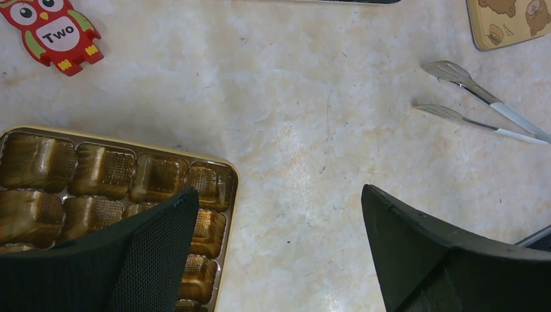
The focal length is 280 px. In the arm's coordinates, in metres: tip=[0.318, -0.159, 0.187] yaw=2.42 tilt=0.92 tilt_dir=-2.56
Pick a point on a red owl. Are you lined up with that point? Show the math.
Red owl: at (60, 32)
Going straight down, the gripper lands at: (239, 178)
Offset right in the picture ≈ -0.149 m
Offset up in the picture ≈ 0.124 m
Picture right, in the arm's axes = (cos(yaw), sin(yaw)) = (cos(2.42), sin(2.42)) = (-0.751, 0.661)
Picture up, in the arm's axes = (-sin(yaw), cos(yaw)) = (-0.661, -0.751)
Move = offset right × picture right + offset up × picture up = -0.149 × (-0.751, 0.661) + 0.124 × (-0.661, -0.751) = (0.030, -0.192) m
Goal = tip + move = (0.318, -0.159) + (0.030, -0.192) = (0.348, -0.351) m
Length of the move = √(0.030² + (-0.192)²) = 0.194 m
Lined up (within 0.02 m)? 0.194 ≥ 0.02, so no
